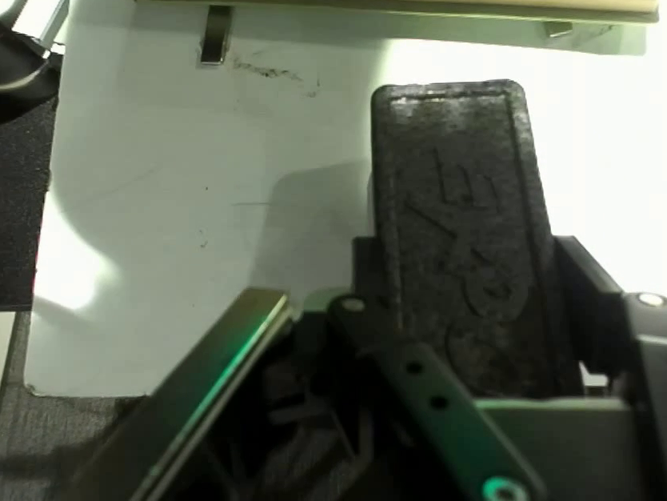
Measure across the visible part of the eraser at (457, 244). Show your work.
True size ≈ 4.5 cm
Edges: (382, 260), (549, 226)
Size in pixels = √((549 − 382)² + (260 − 226)²) = 170 px
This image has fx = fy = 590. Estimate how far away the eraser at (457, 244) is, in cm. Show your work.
Depth = focal length × true size ÷ size in pixels = 590 × 4.5 ÷ 170 = 15.6 cm
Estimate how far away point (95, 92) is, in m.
0.256
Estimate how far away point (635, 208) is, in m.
0.211
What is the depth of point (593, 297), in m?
0.137
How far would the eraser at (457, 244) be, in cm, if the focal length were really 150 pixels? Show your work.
Depth = focal length × true size ÷ size in pixels = 150 × 4.5 ÷ 170 = 4.0 cm
